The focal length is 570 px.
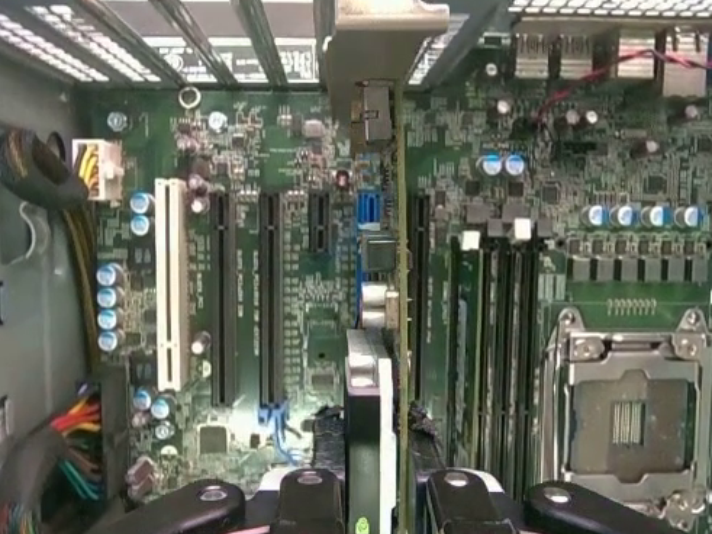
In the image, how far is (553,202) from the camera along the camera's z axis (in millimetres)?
246

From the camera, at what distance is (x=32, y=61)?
189mm

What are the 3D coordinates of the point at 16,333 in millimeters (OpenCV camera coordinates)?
(-117, 23, 194)

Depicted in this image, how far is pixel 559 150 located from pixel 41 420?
0.761ft

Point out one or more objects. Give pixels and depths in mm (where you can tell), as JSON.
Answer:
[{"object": "gpu", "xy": [374, 369]}, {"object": "motherboard", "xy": [258, 164], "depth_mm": 239}]

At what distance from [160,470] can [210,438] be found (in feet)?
0.088

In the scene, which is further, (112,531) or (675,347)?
(675,347)

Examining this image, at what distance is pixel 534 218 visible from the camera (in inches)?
9.71

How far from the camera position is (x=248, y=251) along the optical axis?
242 millimetres

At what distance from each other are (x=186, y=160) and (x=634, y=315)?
204 mm

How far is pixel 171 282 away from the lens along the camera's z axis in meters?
0.231

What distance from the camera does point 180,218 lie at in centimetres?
23.0

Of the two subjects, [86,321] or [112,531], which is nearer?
[112,531]

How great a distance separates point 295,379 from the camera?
0.248 m

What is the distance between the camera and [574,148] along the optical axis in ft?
0.770

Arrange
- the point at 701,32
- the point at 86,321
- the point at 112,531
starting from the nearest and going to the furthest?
the point at 112,531, the point at 701,32, the point at 86,321

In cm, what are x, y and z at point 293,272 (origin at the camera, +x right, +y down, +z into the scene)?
(-2.7, 0.2, 24.4)

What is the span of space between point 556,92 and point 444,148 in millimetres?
52
